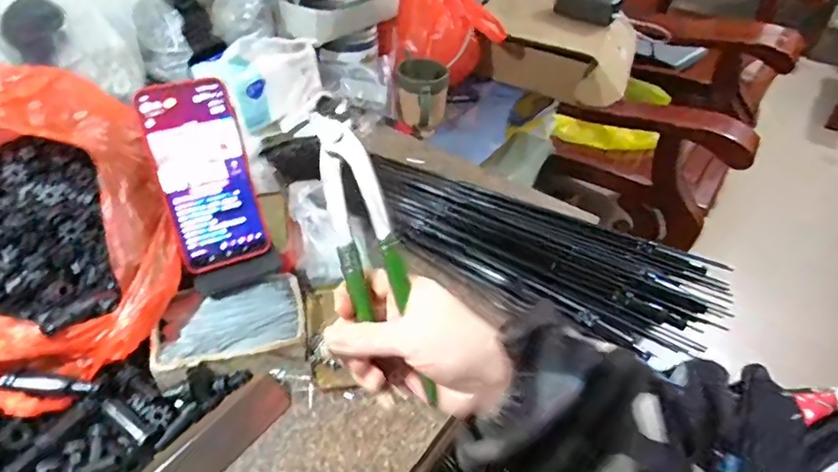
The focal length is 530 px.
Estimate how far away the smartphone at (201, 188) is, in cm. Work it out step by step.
Edge pixels: (176, 82), (234, 264)
True size parallel to the image plane ~ 17.0 cm
Size in the image = sqrt((234 - 176)**2 + (264 - 82)**2) = 191 px
Depth = focal length * true size / size in the image = 530 * 17.0 / 191 = 47.2 cm
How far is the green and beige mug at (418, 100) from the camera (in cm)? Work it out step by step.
Edge pixels: (421, 58), (422, 133)
True size parallel to the image plane ~ 12.0 cm
Size in the image = sqrt((422 - 421)**2 + (133 - 58)**2) = 75 px
Depth = focal length * true size / size in the image = 530 * 12.0 / 75 = 84.8 cm
